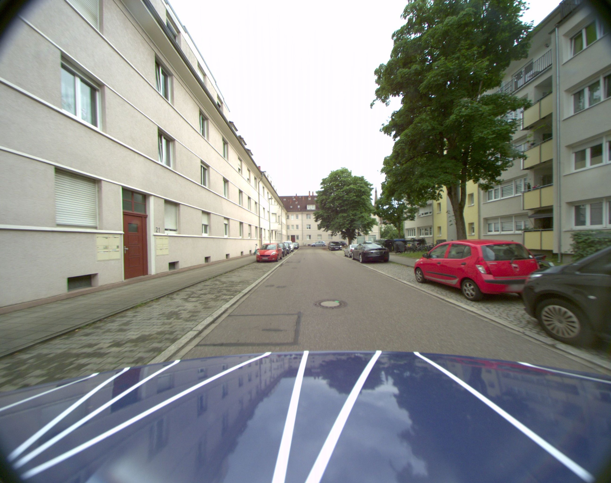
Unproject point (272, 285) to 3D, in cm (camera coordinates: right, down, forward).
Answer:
(-134, 163, 848)

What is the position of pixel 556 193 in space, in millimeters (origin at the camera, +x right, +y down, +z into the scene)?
(12845, -2607, 11028)

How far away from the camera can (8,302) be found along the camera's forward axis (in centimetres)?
447

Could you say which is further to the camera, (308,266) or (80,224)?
(308,266)

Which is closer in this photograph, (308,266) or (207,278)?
(207,278)

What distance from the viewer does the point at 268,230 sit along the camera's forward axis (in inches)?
1322

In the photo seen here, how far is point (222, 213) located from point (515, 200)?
21.6 meters

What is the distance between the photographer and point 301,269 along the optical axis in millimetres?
12755

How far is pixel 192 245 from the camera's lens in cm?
1160

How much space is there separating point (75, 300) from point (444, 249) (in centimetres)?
1047

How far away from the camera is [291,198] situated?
66.9m

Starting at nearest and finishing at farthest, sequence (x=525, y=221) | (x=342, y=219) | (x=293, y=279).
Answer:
1. (x=293, y=279)
2. (x=525, y=221)
3. (x=342, y=219)

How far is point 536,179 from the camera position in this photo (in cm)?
1453

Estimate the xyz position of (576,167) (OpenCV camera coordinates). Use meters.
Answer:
(13.30, -3.76, 10.58)

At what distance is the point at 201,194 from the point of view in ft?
41.6

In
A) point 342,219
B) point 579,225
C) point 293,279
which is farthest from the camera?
point 342,219

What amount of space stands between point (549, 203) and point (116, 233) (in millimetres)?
21883

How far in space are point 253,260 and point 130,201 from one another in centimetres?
1103

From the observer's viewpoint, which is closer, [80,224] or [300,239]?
[80,224]

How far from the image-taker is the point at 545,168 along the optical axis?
46.5 feet

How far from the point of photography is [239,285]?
327 inches

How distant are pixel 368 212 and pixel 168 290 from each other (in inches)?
1697

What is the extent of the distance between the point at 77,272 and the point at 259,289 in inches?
195
